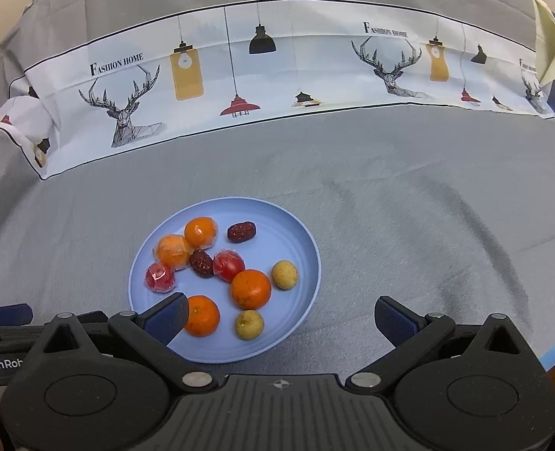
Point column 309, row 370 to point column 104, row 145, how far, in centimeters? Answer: Roughly 56.8 centimeters in a straight line.
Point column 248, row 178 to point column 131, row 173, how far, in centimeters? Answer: Roughly 21.3 centimeters in a straight line.
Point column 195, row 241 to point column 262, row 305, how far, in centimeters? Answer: Roughly 10.6 centimeters in a straight line.
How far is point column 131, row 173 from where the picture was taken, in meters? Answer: Somewhere near 0.441 meters.
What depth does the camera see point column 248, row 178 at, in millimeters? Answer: I'd say 409 millimeters.
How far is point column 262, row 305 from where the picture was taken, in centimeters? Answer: 25.9 centimeters or so.
